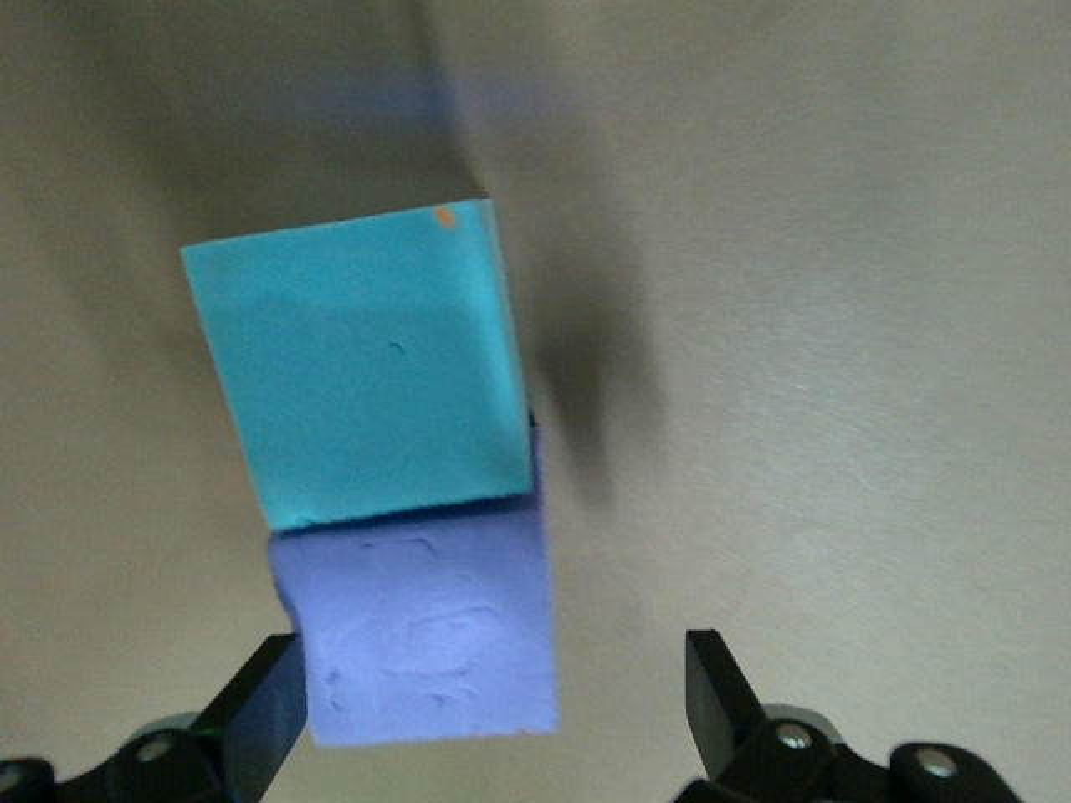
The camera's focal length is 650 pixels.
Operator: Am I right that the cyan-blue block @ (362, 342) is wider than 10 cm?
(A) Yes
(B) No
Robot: (B) No
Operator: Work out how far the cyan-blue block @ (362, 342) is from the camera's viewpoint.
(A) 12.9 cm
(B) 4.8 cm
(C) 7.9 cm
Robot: (A) 12.9 cm
